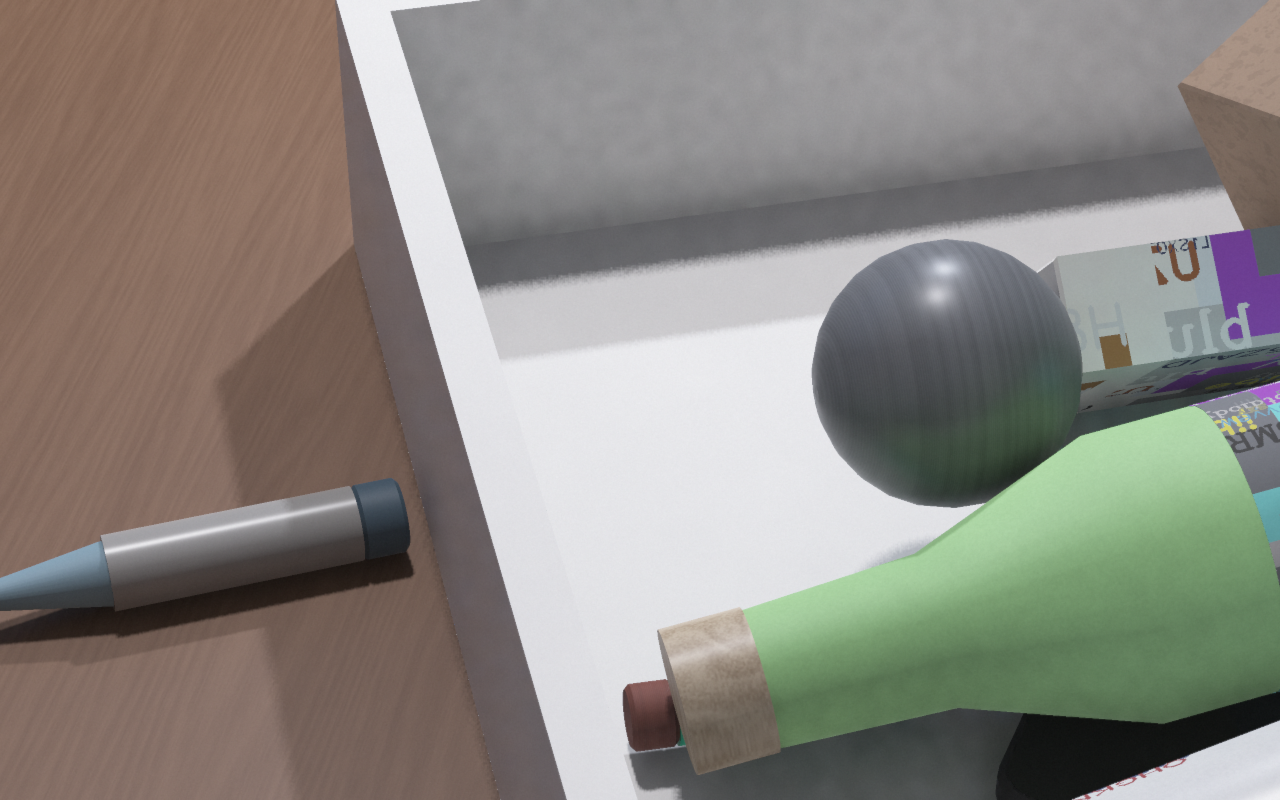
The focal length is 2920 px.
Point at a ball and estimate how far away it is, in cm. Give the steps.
Pixel: (946, 373)
Edge pixels: (835, 448), (1054, 293)
Apparent span = sqrt((1054 - 835)**2 + (448 - 293)**2) = 268 px
Physical span ~ 5.5 cm
Depth = focal length * physical span / apparent span = 2920 * 5.5 / 268 = 59.9 cm
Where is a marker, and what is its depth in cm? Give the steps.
Pixel: (218, 551)
Edge pixels: (194, 517), (209, 591)
Apparent span = sqrt((209 - 194)**2 + (591 - 517)**2) = 76 px
Physical span ~ 1.7 cm
Depth = focal length * physical span / apparent span = 2920 * 1.7 / 76 = 65.3 cm
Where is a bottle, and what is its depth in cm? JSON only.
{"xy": [1026, 601], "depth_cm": 56.5}
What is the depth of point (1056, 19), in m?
0.75
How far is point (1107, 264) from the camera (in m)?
0.63
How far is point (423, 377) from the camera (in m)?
0.63
